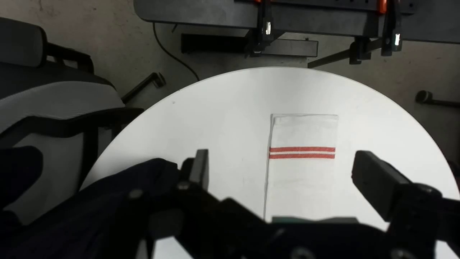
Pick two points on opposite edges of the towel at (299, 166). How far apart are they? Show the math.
Real span ~ 15.3 cm
Edges: (267, 165), (334, 168)
Span in pixels = sqrt((334 - 267)**2 + (168 - 165)**2) = 67 px
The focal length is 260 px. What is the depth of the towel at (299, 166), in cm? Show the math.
Distance = focal length * real span / span in pixels = 260 * 15.3 / 67 = 59.4 cm
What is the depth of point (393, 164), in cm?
62.0
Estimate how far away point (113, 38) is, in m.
1.414
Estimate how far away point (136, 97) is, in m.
1.466
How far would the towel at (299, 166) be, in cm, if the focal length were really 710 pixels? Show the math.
Distance = focal length * real span / span in pixels = 710 * 15.3 / 67 = 162.1 cm
